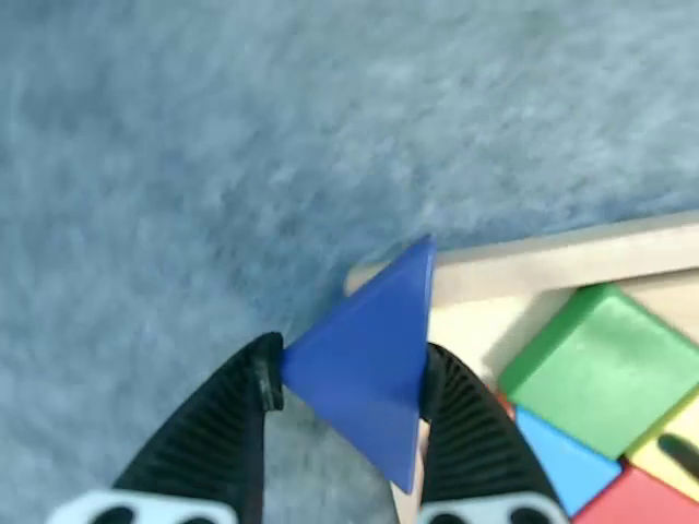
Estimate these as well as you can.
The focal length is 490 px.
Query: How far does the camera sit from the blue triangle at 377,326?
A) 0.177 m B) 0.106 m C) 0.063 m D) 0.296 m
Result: B) 0.106 m
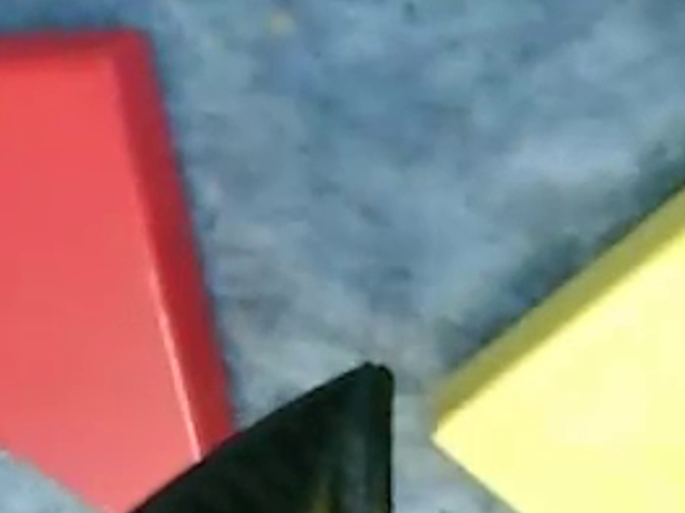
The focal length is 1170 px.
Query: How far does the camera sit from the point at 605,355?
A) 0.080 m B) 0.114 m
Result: B) 0.114 m
